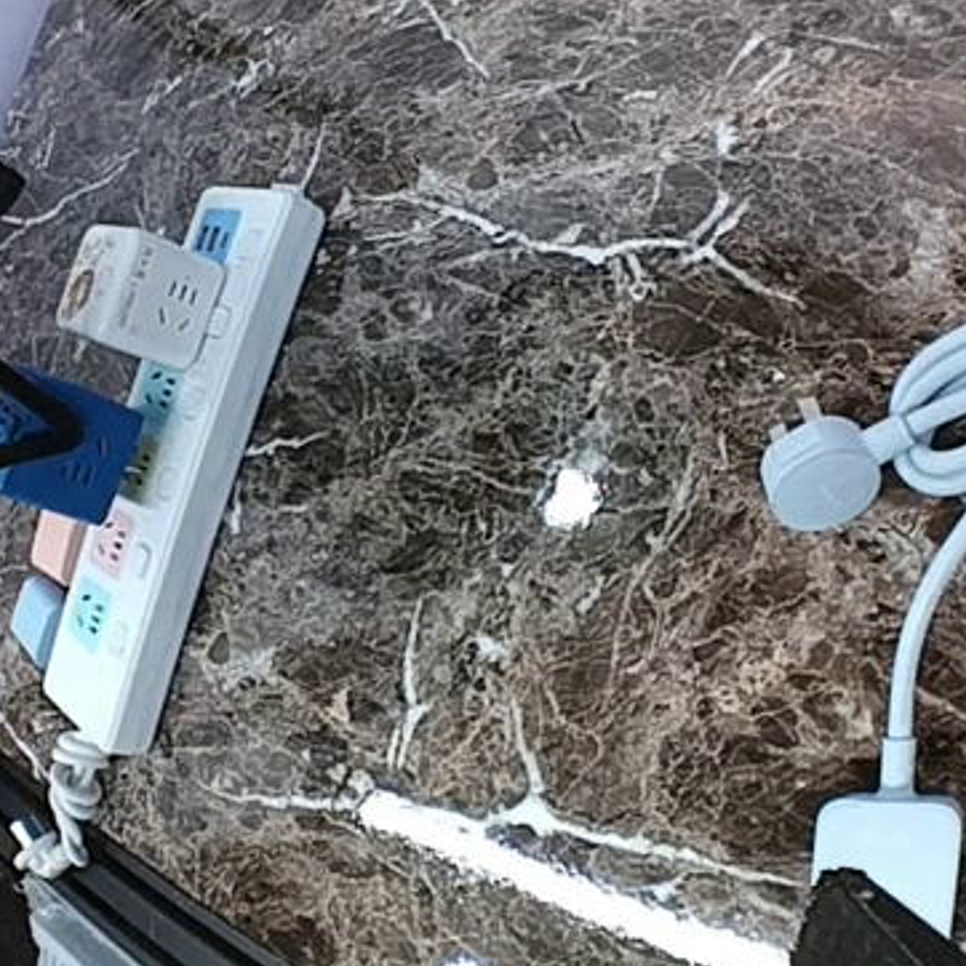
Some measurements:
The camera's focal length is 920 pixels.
1. In the camera image, which way should you not move to go from the plug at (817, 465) toward the white adapter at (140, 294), left or right?
Right.
2. Project the centers of the white adapter and the plug onto the image's horizontal axis. Which end of the resulting interval, left or right, comes from the white adapter?
Left.
3. To get the white adapter sharp after focusing on the plug, would the focus have to move closer in?
No.
4. Reading the picture downward from its upper edge, which comes last, the white adapter or the plug?
The plug.
5. If this picture were rotated 90 degrees counterclockwise, which of the plug or the white adapter would be further left?
The white adapter.
